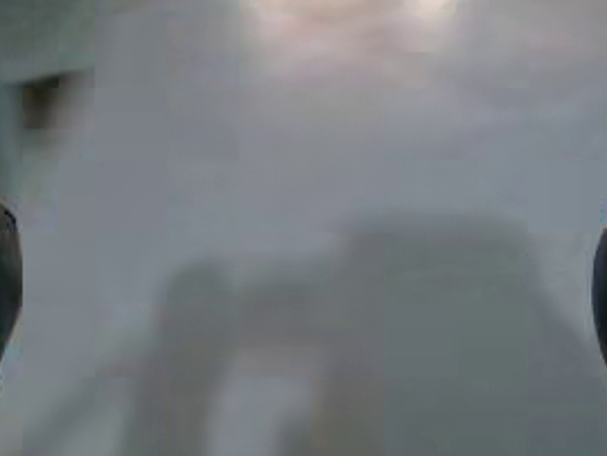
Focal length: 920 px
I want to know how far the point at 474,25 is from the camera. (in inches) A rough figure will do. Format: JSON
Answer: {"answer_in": 16}
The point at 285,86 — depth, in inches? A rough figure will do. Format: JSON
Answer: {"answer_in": 14}
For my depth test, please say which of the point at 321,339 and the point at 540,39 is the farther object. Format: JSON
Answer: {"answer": "point at 540,39"}
